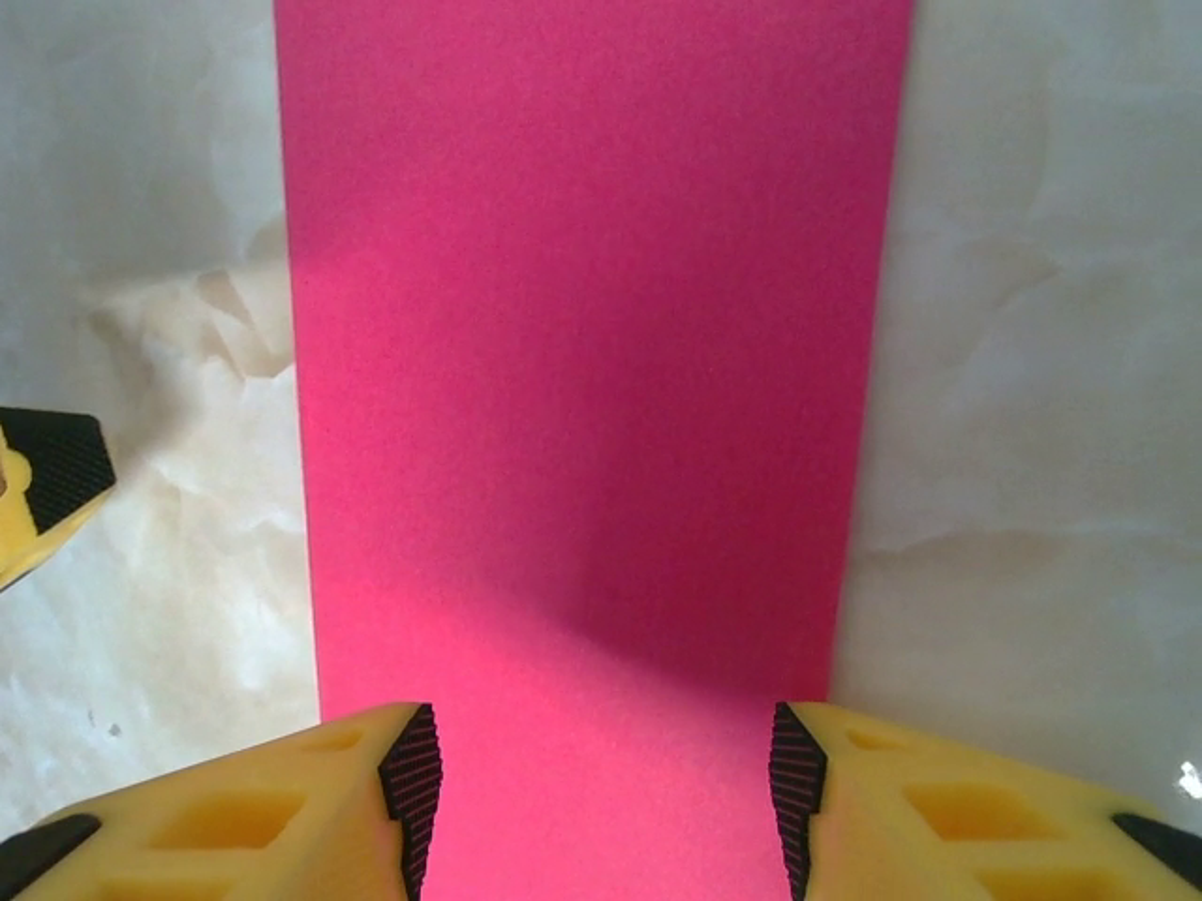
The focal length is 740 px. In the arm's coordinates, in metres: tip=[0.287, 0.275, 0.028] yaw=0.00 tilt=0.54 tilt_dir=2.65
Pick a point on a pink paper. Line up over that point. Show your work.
Pink paper: pixel (586, 224)
Where the gripper would land: (664, 673)
Offset right in the image: about -0.012 m
Offset up in the image: about 0.064 m
Image right, in the arm's axes = (cos(yaw), sin(yaw)) = (cos(0.00), sin(0.00)) = (1.000, 0.000)
Image up, in the arm's axes = (-sin(yaw), cos(yaw)) = (0.000, 1.000)
Move = offset right * image right + offset up * image up = -0.012 * (1.000, 0.000) + 0.064 * (0.000, 1.000) = (-0.012, 0.064) m
Target = tip + move = (0.287, 0.275) + (-0.012, 0.064) = (0.275, 0.339) m
Distance to move = sqrt((-0.012)^2 + 0.064^2) = 0.065 m
Lined up to begin with (within 0.02 m)? 0.065 >= 0.02, so no
